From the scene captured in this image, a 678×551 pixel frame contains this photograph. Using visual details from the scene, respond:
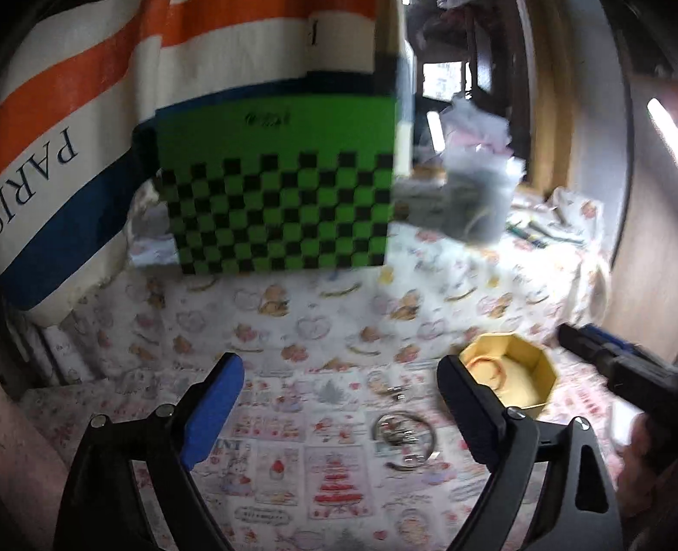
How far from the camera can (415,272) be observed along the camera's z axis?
24.7 cm

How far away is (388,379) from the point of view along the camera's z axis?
282 millimetres

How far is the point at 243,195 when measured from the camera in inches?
6.87

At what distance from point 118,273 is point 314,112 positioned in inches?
9.81

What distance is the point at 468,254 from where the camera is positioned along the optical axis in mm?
247

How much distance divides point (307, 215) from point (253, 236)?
4.4cm

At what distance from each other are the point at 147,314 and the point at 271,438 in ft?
0.621

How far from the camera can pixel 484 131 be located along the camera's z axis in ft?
1.195

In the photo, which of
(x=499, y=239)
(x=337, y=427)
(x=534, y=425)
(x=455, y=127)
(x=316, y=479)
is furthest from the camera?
(x=455, y=127)

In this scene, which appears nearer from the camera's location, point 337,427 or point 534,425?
point 534,425

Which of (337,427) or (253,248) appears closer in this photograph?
(253,248)

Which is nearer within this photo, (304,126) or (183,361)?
(304,126)

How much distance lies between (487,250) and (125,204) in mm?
380

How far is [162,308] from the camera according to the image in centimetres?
23.8

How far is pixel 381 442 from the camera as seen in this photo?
0.211 metres

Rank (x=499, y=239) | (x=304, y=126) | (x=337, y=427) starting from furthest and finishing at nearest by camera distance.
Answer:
(x=499, y=239) → (x=337, y=427) → (x=304, y=126)

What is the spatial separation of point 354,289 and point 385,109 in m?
0.160

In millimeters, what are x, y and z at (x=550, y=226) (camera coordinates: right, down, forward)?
(332, -80, 315)

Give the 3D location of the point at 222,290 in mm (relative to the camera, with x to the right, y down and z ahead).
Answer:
(-111, 14, 235)

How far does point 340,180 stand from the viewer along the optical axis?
178mm

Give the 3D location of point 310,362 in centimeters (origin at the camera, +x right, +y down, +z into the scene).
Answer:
(-3.2, 10.0, 29.2)

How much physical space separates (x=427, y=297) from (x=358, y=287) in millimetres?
75

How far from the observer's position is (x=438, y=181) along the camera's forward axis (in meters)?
0.339
